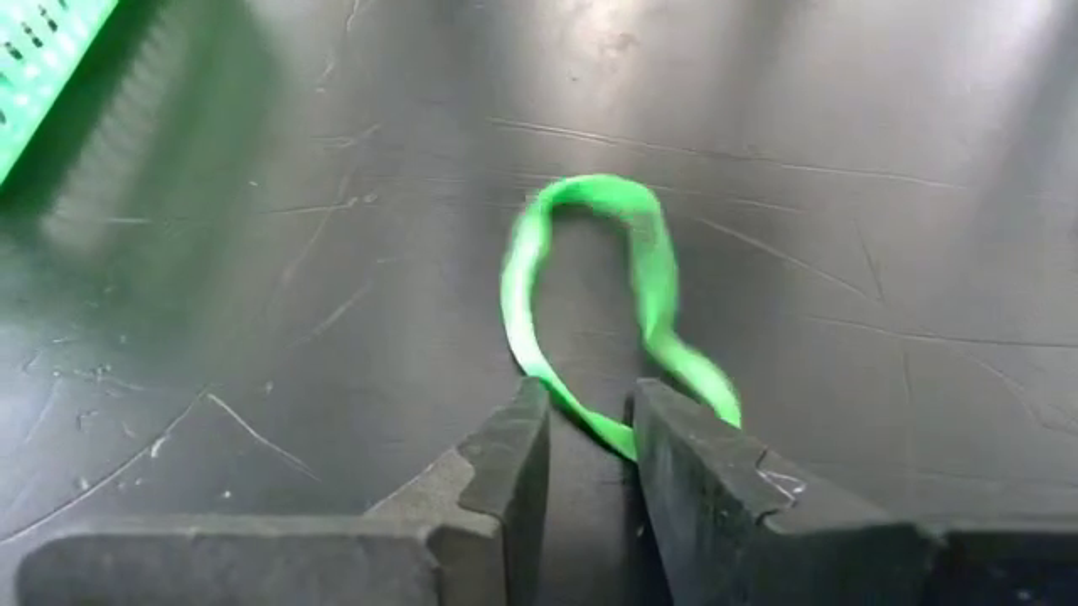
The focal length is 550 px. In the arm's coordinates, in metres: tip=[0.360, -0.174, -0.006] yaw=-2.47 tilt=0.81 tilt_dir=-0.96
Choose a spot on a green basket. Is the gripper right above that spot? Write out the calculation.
Green basket: at (51, 27)
Where the gripper would land: (594, 403)
Error right in the picture: about -0.129 m
Error up in the picture: about 0.086 m
Picture right, in the arm's axes = (cos(yaw), sin(yaw)) = (cos(-2.47), sin(-2.47)) = (-0.783, -0.622)
Picture up, in the arm's axes = (-sin(yaw), cos(yaw)) = (0.622, -0.783)
Move = error right * picture right + error up * picture up = -0.129 * (-0.783, -0.622) + 0.086 * (0.622, -0.783) = (0.154, 0.013) m
Goal = tip + move = (0.360, -0.174) + (0.154, 0.013) = (0.514, -0.161) m
Length of the move = sqrt(0.154^2 + 0.013^2) = 0.155 m
Lined up (within 0.02 m)? 0.155 >= 0.02, so no
